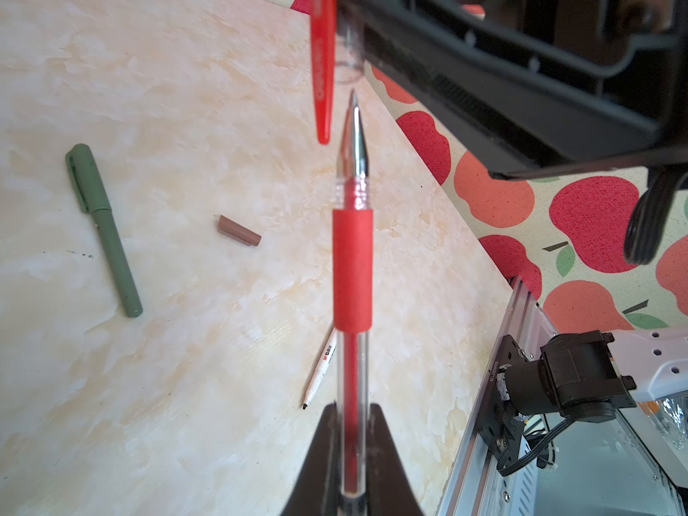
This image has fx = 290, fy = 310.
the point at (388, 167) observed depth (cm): 52.9
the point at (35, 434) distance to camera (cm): 16.6
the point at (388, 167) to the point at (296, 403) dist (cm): 40.9
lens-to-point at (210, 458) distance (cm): 20.4
